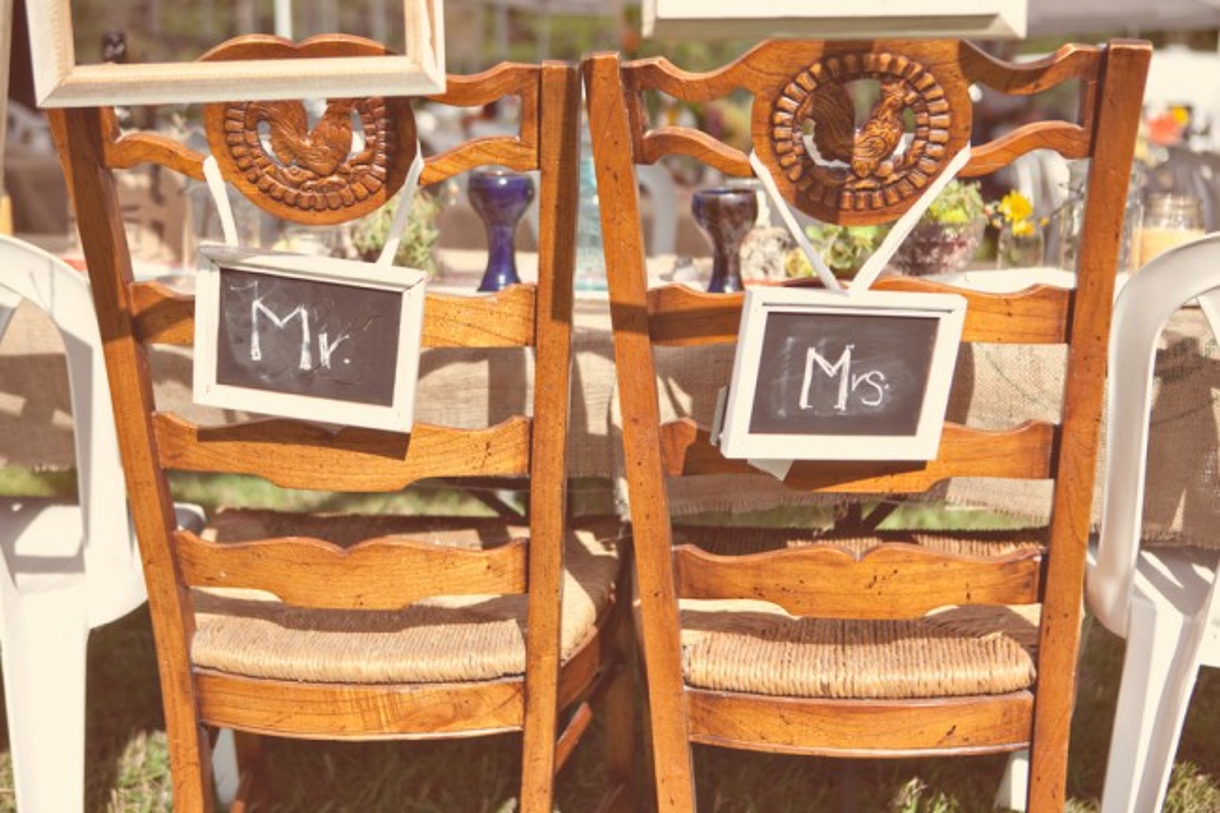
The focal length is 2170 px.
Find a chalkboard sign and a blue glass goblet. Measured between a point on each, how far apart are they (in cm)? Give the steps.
Chalkboard sign: pixel (841, 376), depth ≈ 202.9 cm
Blue glass goblet: pixel (500, 220), depth ≈ 265.6 cm
Gap in the image plane ≈ 40.4 cm
Depth gap = 265.6 − 202.9 = 62.7 cm
Total distance = √(gap in the image plane² + depth gap²) = √(40.4² + 62.7²) = 74.6 cm
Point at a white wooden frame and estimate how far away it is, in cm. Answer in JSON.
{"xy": [839, 442], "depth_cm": 205.5}
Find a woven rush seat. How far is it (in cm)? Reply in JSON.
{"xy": [391, 631], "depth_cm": 230.5}
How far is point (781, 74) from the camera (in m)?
1.946
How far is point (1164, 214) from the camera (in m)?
2.835
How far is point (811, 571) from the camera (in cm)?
215.2
